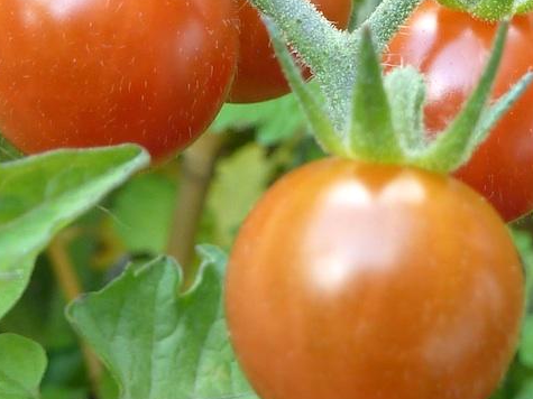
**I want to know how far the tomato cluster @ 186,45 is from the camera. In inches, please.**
8

